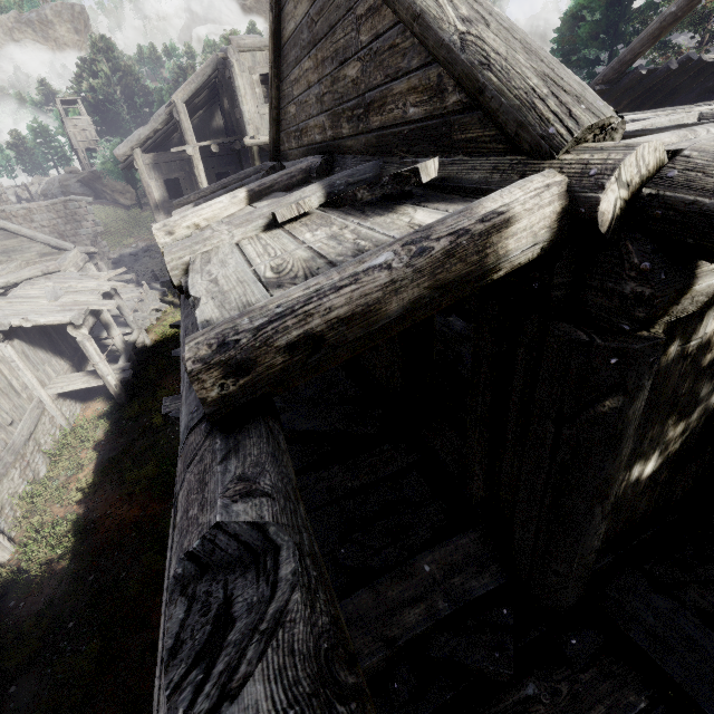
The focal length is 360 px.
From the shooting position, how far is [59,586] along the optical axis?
765 centimetres

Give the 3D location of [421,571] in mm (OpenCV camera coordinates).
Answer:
(547, 1831, 3043)

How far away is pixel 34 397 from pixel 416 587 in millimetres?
14588

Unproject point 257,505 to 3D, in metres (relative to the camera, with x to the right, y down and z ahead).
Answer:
(-0.34, 0.50, 1.21)

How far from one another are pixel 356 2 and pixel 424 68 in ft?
4.55

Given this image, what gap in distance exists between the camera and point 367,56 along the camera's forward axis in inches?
138

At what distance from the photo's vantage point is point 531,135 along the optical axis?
2043mm

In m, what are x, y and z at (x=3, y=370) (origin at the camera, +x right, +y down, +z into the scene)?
(-10.95, 0.43, 11.07)

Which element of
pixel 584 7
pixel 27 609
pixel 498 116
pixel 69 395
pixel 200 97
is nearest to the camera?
pixel 498 116

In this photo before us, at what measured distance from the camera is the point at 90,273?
15.1 metres

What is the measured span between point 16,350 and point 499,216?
51.3ft

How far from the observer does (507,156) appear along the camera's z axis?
2270mm

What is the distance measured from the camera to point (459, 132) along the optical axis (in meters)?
2.63

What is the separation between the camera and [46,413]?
1234 cm

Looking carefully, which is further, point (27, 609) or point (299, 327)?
point (27, 609)

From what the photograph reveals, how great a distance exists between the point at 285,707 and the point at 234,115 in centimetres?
1860

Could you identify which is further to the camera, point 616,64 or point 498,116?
point 616,64

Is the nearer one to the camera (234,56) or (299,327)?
(299,327)

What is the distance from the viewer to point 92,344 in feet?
40.1

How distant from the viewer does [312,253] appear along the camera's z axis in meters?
2.42

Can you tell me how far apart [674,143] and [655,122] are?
376cm

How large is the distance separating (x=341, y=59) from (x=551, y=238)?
3648 millimetres

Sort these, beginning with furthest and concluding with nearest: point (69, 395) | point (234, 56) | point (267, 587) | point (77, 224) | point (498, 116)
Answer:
point (77, 224) > point (69, 395) > point (234, 56) > point (498, 116) > point (267, 587)
